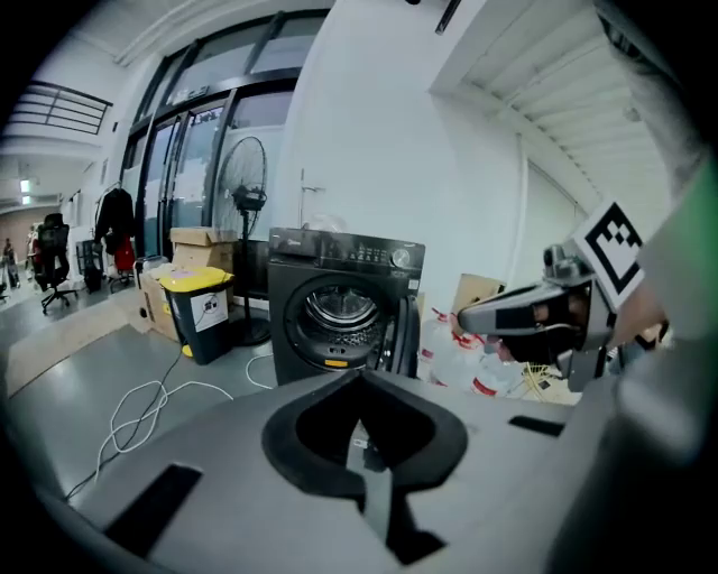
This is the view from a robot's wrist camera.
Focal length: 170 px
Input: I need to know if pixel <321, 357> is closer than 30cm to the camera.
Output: no
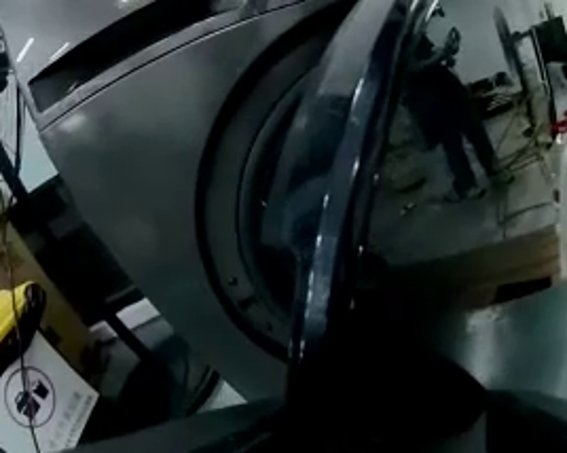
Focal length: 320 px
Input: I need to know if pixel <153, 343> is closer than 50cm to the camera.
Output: no
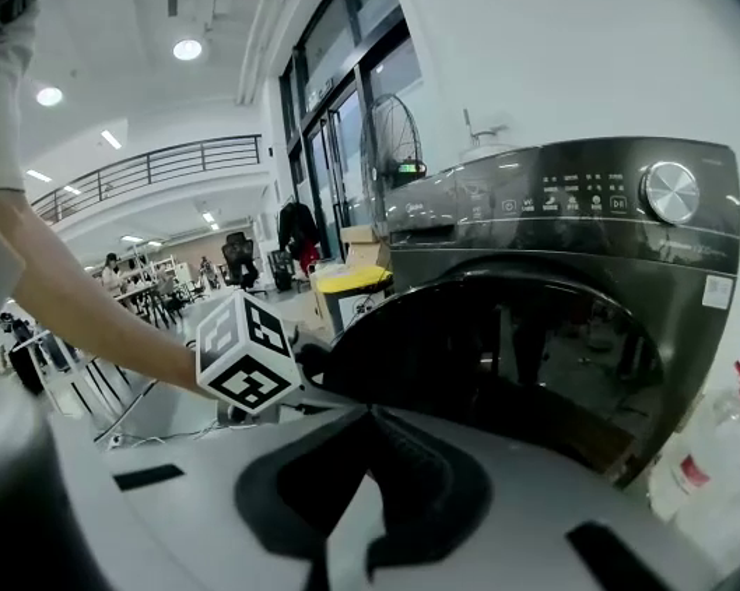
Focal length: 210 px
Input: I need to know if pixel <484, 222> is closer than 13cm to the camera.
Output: no
